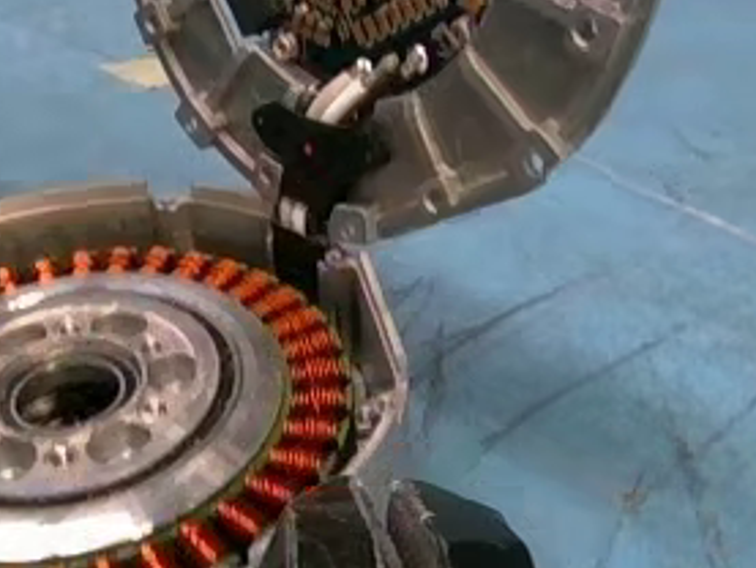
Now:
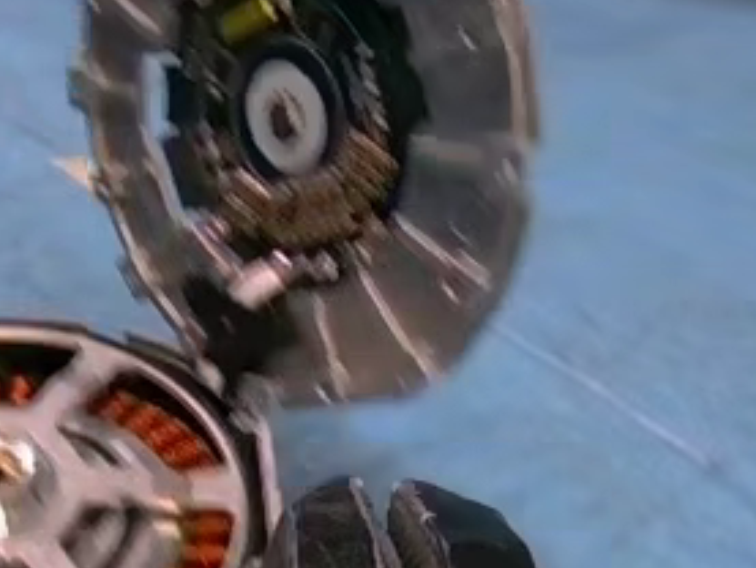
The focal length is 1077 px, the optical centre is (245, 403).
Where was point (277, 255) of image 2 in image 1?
[359, 63]
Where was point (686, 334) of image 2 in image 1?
out of view
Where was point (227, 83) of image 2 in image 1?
out of view
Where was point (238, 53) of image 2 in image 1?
out of view
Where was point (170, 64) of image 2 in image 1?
out of view
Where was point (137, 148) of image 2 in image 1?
out of view
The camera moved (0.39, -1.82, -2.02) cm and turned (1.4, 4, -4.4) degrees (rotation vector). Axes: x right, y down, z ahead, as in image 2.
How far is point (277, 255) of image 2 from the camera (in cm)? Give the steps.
Match in image 1: (359, 63)
Lens distortion: small
Corrected for the turn = (359, 63) rotated by (-1.4, -4, 4.4) degrees = (307, 100)
Shift in y = 100 - 255 = -155 px
Pixels from centre = 100 - 403 = -303 px
Depth = (focal length × move down - pixels from centre × move ahead) / shift = (1077 × (-1.82) - (-303) × (-2.02)) / (-155) = (-1960.14 - 612.06) / (-155) = -2572.2 / (-155) = 16.6 cm
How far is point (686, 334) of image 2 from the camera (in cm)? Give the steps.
Match in image 1: out of view, so can't triangulate
Depth ≈ 24.0 cm
